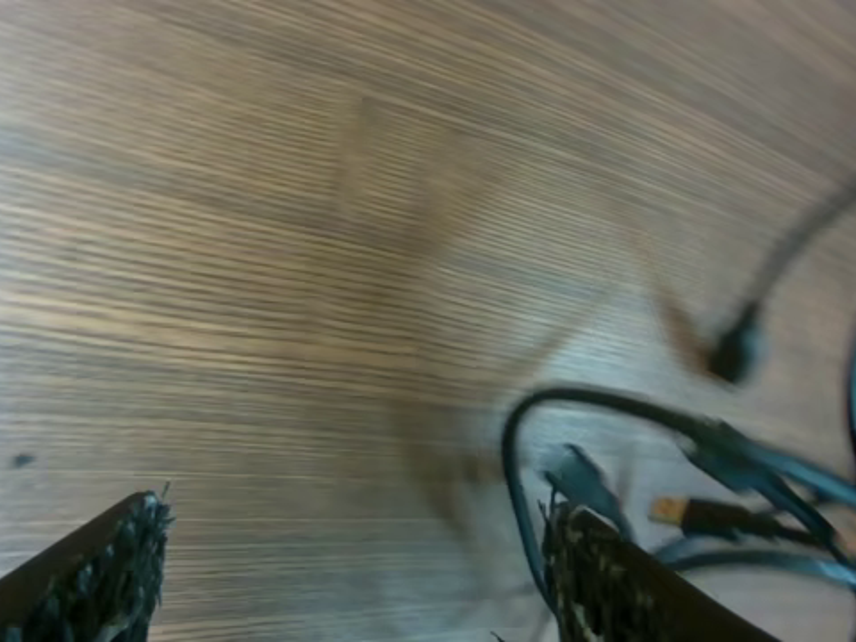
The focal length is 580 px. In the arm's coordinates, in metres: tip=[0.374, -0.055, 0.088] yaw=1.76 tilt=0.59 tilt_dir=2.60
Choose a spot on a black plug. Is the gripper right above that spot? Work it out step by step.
Black plug: pixel (740, 348)
Where the gripper would land: (231, 416)
Gap right in the picture ~ 0.264 m
Gap up in the picture ~ 0.017 m
Picture right, in the arm's axes = (cos(yaw), sin(yaw)) = (cos(1.76), sin(1.76)) = (-0.188, 0.982)
Picture up, in the arm's axes = (-sin(yaw), cos(yaw)) = (-0.982, -0.188)
Move = gap right * picture right + gap up * picture up = 0.264 * (-0.188, 0.982) + 0.017 * (-0.982, -0.188) = (-0.066, 0.256) m
New position = tip + move = (0.374, -0.055) + (-0.066, 0.256) = (0.308, 0.201) m
Length of the move = sqrt((-0.066)**2 + 0.256**2) = 0.264 m
Lined up (within 0.02 m)? 0.264 >= 0.02, so no
